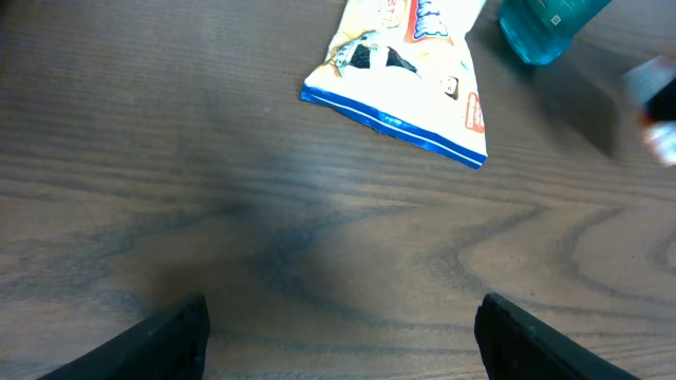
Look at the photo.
How big is the sideways gap from the hand to the bottle at pixel (541, 22), and which way?
A: 178 mm to the right B: 178 mm to the left
-> A
The bottle at pixel (541, 22): how far in front of the fingers, along the direction the hand points?
A: 444 mm B: 265 mm
-> B
